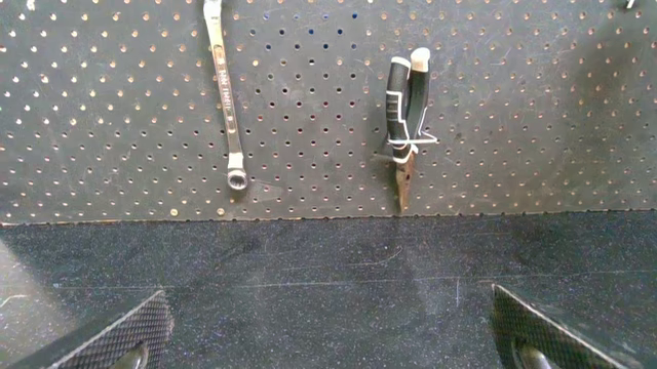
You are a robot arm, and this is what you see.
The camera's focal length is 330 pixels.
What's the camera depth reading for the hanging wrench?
0.309 m
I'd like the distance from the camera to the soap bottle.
The camera can't see the soap bottle from here.
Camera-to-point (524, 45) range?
0.306 m
